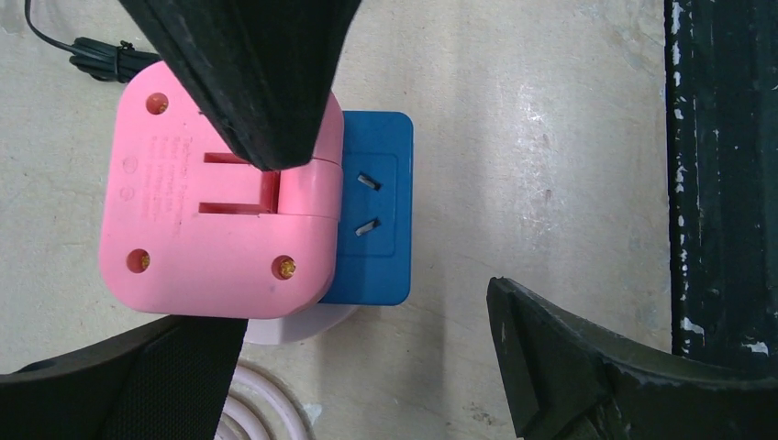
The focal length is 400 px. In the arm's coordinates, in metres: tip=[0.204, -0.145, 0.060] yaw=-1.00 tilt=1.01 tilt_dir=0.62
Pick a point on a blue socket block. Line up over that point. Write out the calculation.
Blue socket block: pixel (372, 216)
Going straight down, the gripper lands at: (373, 288)
Error right in the image ~ 0.003 m
Error up in the image ~ 0.019 m
Image right, in the arm's axes = (cos(yaw), sin(yaw)) = (cos(-1.00), sin(-1.00)) = (0.540, -0.841)
Image up, in the arm's axes = (-sin(yaw), cos(yaw)) = (0.841, 0.540)
Move = error right * image right + error up * image up = 0.003 * (0.540, -0.841) + 0.019 * (0.841, 0.540) = (0.018, 0.008) m
Goal = tip + move = (0.204, -0.145) + (0.018, 0.008) = (0.222, -0.137) m
Length of the move = sqrt(0.018**2 + 0.008**2) = 0.01970 m
Already lined up (within 0.02 m)? 0.01970 < 0.02, so yes
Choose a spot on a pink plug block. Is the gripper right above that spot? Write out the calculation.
Pink plug block: pixel (216, 211)
Going straight down, the gripper lands at: (373, 288)
Error right in the image ~ -0.034 m
Error up in the image ~ 0.017 m
Image right, in the arm's axes = (cos(yaw), sin(yaw)) = (cos(-1.00), sin(-1.00)) = (0.540, -0.841)
Image up, in the arm's axes = (-sin(yaw), cos(yaw)) = (0.841, 0.540)
Move = error right * image right + error up * image up = -0.034 * (0.540, -0.841) + 0.017 * (0.841, 0.540) = (-0.004, 0.038) m
Goal = tip + move = (0.204, -0.145) + (-0.004, 0.038) = (0.200, -0.107) m
Length of the move = sqrt((-0.004)**2 + 0.038**2) = 0.038 m
Lined up (within 0.02 m)? 0.038 >= 0.02, so no
